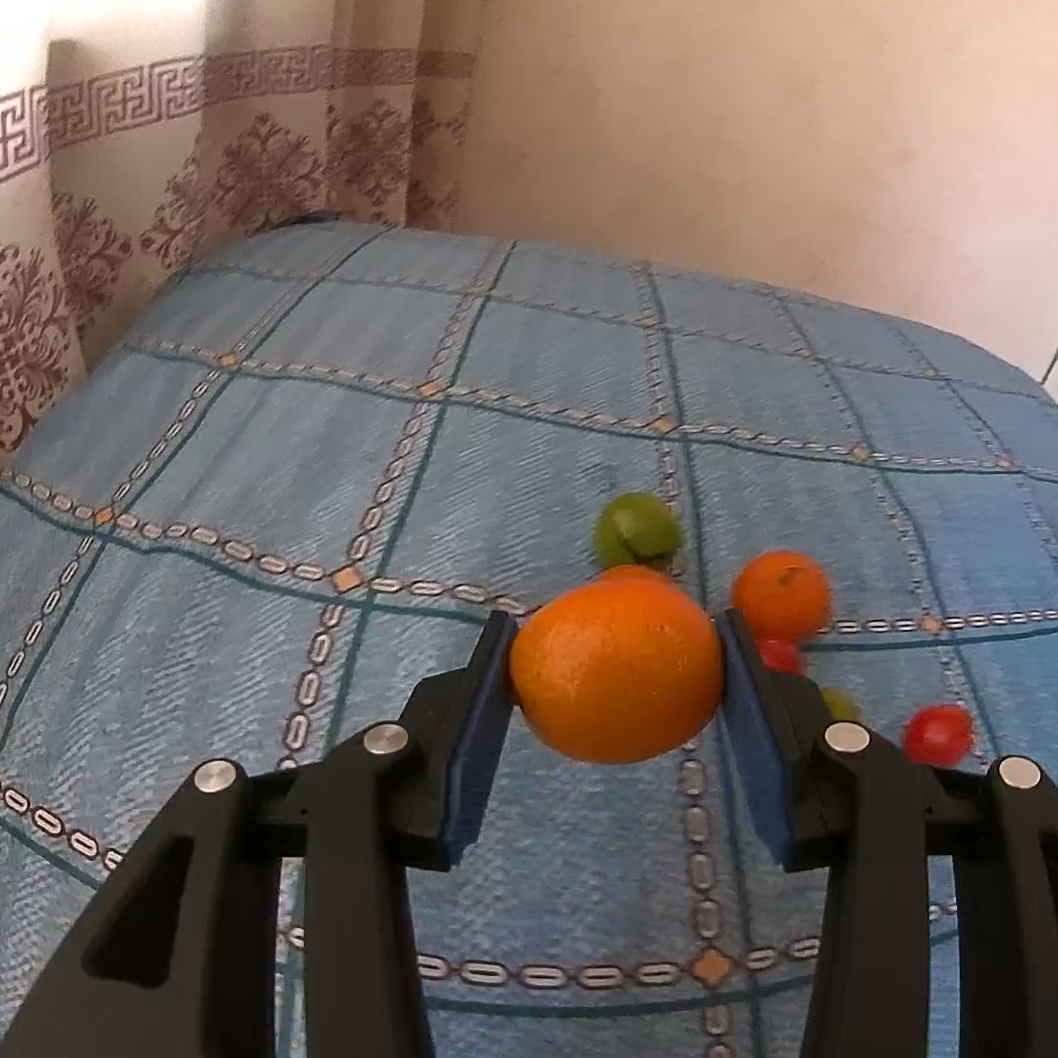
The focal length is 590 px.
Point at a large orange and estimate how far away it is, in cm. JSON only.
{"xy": [618, 669], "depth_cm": 9.9}
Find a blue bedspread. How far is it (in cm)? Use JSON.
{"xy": [335, 437], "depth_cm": 25.8}
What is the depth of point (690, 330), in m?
0.429
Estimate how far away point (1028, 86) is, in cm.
83.6
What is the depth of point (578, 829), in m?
0.155
